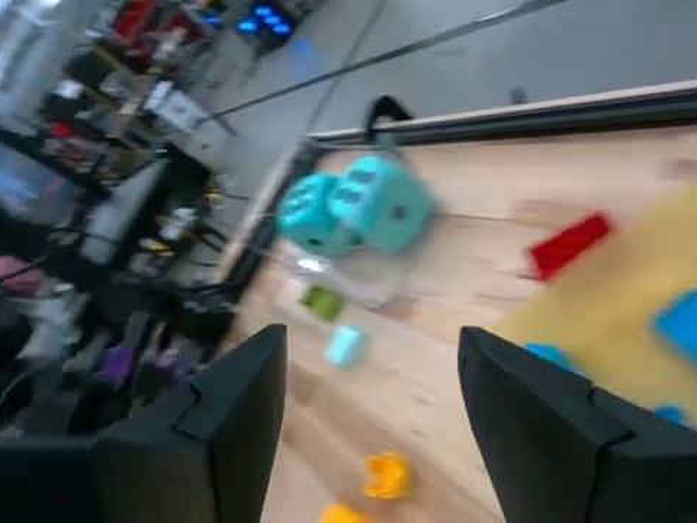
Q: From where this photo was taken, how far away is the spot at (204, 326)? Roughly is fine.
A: 74 cm
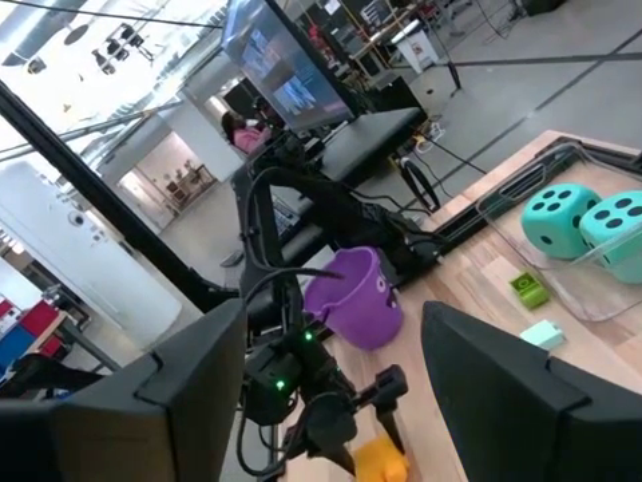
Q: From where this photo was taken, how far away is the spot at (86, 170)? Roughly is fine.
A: 76 cm
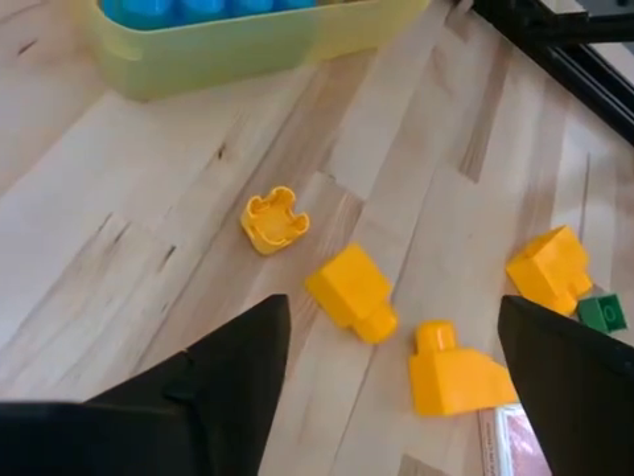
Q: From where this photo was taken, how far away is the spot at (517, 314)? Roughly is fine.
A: 9 cm
